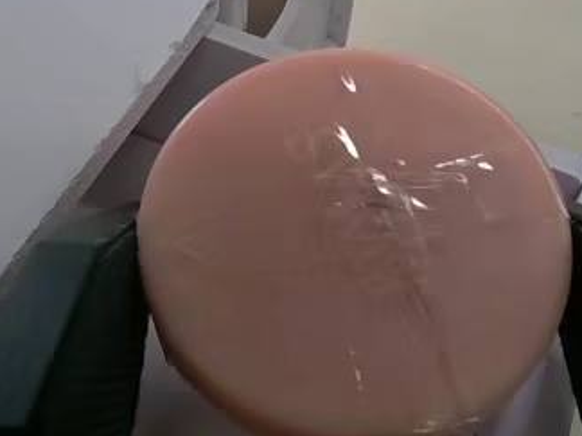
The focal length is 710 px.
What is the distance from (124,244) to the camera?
0.088 metres

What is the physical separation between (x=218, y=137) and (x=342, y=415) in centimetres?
3.8

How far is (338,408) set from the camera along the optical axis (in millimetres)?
80

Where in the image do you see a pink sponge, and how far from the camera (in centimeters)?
(354, 246), 8.8 centimeters

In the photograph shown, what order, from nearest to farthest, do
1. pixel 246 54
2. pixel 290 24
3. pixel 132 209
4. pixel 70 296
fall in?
pixel 70 296 < pixel 132 209 < pixel 246 54 < pixel 290 24

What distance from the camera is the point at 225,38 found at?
5.28 inches

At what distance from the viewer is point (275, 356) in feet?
0.271

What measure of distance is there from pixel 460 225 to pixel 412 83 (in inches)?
0.84

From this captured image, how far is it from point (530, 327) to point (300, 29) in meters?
0.157

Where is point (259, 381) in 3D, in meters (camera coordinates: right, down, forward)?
(-0.004, 0.018, 0.082)

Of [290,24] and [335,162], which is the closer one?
[335,162]

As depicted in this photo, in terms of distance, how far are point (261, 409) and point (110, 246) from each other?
26 mm

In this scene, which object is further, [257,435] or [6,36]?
[6,36]

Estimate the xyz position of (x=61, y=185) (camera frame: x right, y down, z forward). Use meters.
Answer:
(-0.033, -0.005, 0.102)

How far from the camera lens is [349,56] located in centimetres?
9.8

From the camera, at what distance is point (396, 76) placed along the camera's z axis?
0.097 m

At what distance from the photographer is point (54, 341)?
0.223 ft

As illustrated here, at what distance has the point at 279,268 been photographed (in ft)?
0.284
